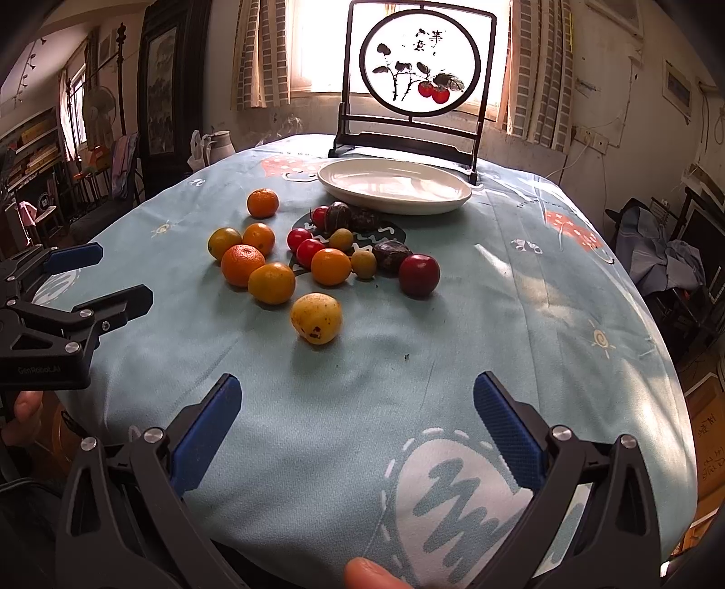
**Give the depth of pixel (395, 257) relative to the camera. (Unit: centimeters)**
27.1 centimeters

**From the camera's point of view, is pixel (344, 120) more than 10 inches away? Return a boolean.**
True

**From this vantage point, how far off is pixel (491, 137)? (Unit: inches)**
39.6 inches

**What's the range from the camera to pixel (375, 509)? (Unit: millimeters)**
112 millimeters

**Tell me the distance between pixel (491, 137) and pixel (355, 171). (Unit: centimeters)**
91.8 centimeters

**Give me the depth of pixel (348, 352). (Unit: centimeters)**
20.8 centimeters

